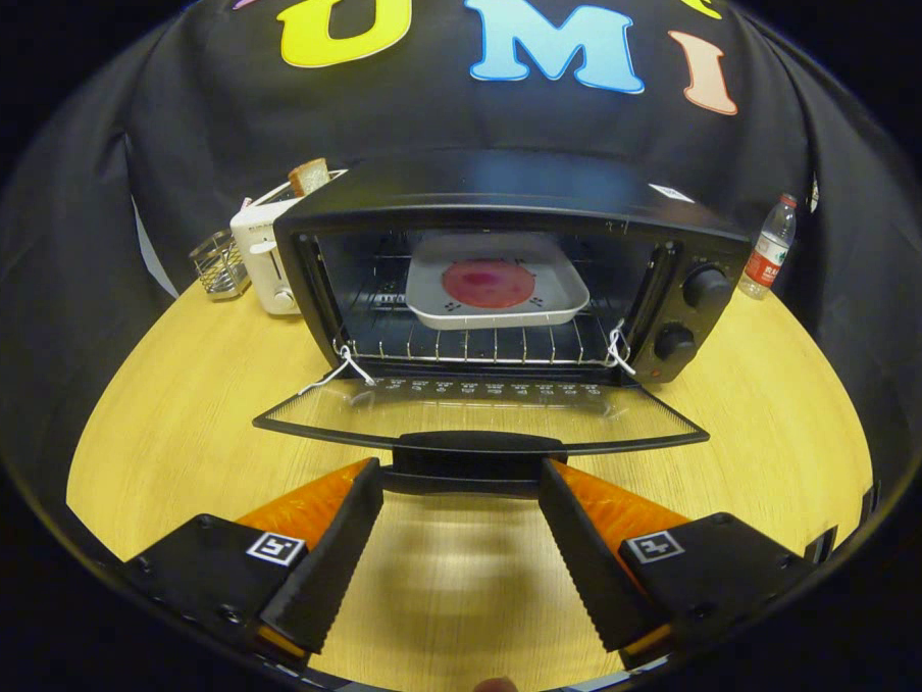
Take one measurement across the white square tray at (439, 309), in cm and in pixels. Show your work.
Real span: about 16.4 cm
Edges: (406, 279), (584, 282)
Span in pixels = sqrt((584 - 406)^2 + (282 - 279)^2) = 178 px
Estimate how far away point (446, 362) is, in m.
0.240
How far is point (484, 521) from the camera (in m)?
0.187
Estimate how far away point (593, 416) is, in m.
0.249
